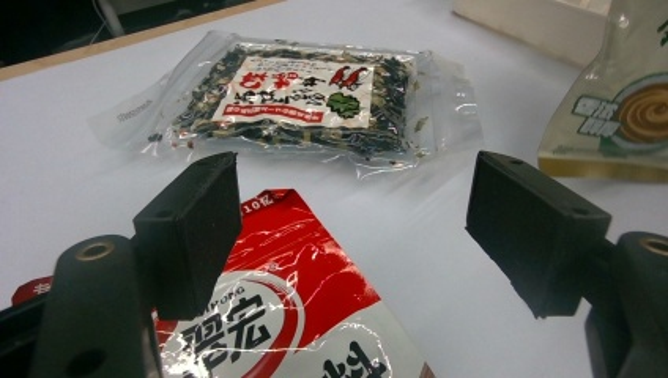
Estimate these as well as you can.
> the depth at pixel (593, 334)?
7.2 centimetres
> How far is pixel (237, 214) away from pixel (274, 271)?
9.0 centimetres
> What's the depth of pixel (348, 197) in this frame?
22.8 centimetres
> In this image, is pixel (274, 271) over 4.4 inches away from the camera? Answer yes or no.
yes
